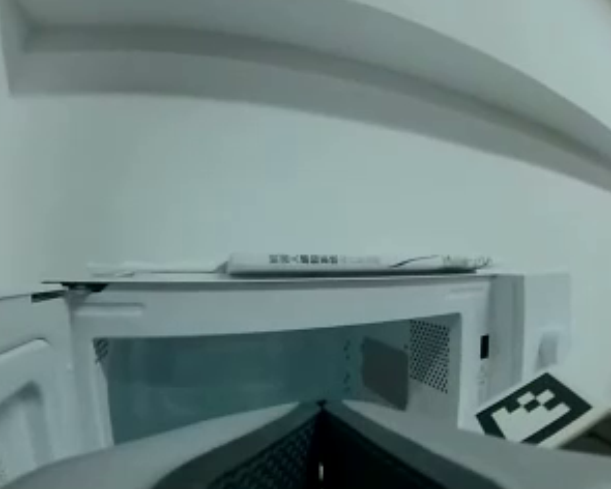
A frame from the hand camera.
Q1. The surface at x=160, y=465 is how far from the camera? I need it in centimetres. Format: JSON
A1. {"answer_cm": 6.3}

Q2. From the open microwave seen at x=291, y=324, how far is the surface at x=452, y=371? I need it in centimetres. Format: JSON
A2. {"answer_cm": 16.7}

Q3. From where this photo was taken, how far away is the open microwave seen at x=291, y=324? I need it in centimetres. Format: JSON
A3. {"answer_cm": 20.0}

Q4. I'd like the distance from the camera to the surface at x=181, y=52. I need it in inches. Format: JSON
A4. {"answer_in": 20.3}

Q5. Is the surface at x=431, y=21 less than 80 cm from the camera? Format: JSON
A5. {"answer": true}

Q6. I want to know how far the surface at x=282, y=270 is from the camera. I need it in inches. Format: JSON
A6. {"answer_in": 8.5}

